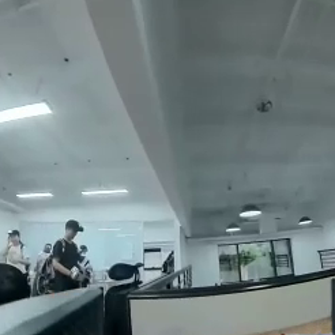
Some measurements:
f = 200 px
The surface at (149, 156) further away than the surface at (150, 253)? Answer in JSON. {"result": false}
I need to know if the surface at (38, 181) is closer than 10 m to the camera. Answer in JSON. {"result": true}
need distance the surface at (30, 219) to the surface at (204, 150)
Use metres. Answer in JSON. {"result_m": 5.50}
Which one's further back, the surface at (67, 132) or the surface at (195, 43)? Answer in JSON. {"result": "surface at (67, 132)"}
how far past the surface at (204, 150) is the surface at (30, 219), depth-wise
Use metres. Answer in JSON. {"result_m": 1.36}
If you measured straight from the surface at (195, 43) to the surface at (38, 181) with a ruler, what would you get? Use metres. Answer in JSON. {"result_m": 5.69}
